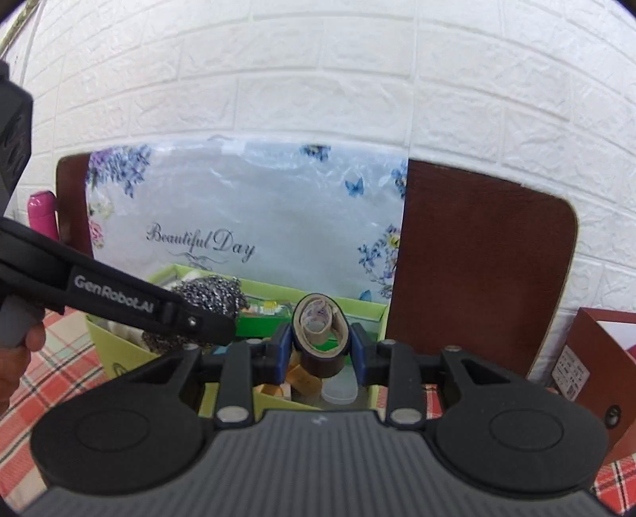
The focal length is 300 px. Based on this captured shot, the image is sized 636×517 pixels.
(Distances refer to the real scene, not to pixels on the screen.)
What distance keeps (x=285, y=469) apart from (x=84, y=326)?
0.454m

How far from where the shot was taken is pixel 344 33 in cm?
25.5

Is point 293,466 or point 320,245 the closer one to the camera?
point 293,466

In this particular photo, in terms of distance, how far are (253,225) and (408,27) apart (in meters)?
0.285

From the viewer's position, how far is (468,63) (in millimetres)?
234

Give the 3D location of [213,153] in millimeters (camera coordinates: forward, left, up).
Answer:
(307, 121, 121)

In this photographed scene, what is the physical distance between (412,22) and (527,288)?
0.319 m

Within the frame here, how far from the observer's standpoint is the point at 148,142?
1.110ft

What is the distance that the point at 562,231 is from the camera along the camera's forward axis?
0.240m

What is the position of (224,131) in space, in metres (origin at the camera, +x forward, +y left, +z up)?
(0.320, 0.114, 0.154)

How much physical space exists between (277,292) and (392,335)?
139mm

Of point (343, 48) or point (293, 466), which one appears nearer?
point (293, 466)

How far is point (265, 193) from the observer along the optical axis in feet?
1.001

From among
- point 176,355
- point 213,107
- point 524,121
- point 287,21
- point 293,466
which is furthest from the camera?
point 213,107

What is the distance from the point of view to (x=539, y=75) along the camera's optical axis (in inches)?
8.36

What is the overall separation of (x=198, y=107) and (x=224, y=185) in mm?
120

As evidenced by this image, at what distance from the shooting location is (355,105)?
11.02 inches

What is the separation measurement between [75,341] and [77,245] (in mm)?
228

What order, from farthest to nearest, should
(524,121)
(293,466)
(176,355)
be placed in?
(524,121), (176,355), (293,466)

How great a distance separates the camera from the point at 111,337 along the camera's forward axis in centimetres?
20.9

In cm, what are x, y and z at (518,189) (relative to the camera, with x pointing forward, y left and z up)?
(24.4, -20.2, 7.1)

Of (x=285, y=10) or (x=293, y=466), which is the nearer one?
(x=293, y=466)

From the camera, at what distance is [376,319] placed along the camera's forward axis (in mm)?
307
